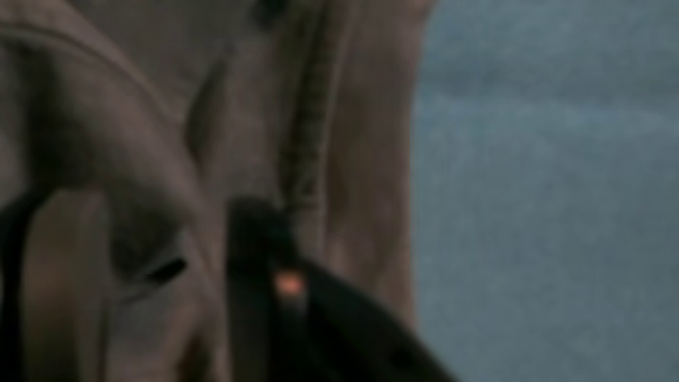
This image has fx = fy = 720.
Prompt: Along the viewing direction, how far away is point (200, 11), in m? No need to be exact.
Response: About 0.17 m.

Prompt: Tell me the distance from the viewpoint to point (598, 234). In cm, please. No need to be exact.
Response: About 20 cm.

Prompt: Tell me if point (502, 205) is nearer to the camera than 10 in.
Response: Yes.

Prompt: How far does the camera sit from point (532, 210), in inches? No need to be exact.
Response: About 8 in.

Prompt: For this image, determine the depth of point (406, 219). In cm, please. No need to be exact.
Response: About 18 cm.

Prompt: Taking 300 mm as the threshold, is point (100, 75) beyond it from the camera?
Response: No.

